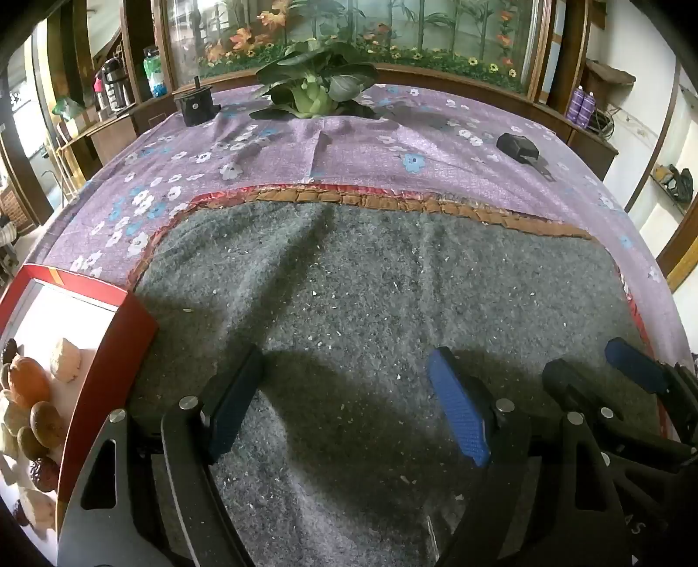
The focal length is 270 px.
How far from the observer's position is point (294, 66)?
0.785 feet

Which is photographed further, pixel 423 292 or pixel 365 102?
pixel 365 102

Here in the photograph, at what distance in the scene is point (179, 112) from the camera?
397 millimetres

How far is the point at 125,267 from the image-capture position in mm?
158

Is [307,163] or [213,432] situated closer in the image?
[213,432]

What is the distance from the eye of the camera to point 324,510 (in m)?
0.076

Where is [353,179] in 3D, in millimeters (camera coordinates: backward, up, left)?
(-201, 83, -6)

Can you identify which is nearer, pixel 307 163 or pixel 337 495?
pixel 337 495

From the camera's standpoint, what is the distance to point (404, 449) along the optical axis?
94 mm

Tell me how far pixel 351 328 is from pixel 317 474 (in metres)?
0.070

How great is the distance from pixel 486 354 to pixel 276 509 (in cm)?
12.0

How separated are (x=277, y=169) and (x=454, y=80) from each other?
45.95 inches

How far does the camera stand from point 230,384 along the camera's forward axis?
79 millimetres

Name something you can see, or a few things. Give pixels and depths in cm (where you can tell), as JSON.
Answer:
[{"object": "red box", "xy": [109, 366]}, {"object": "grey mat", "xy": [371, 284], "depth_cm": 14.4}, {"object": "purple flowered cloth", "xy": [349, 135], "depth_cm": 27.2}, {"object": "leafy green vegetable", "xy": [312, 87], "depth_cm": 26.6}]

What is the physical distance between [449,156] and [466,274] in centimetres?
16.0

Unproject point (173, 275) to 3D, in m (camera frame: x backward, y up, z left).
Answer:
(-0.144, 0.006, 0.108)

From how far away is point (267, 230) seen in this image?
166 millimetres

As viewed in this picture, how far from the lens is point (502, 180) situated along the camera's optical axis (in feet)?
0.727
